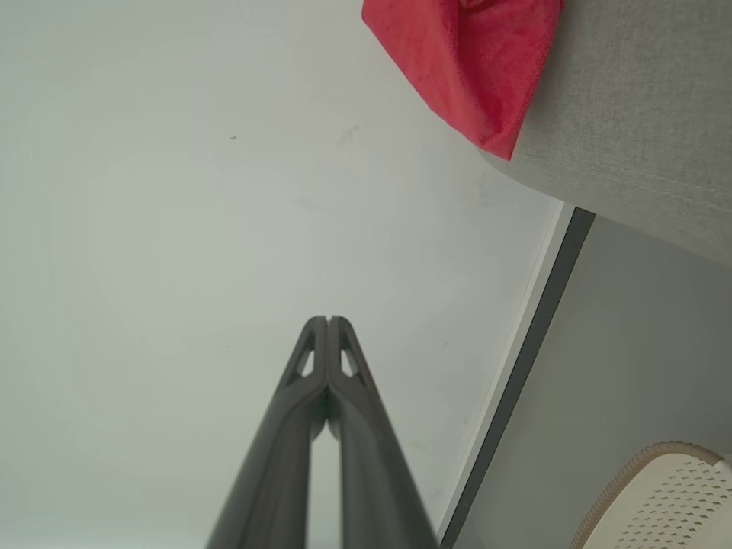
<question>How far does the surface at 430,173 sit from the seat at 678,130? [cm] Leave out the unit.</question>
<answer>42.5</answer>
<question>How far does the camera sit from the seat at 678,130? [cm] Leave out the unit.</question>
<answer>17.6</answer>
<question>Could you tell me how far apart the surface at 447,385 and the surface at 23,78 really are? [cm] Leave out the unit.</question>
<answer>84.7</answer>
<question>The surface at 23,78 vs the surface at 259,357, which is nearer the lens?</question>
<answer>surface at 23,78</answer>
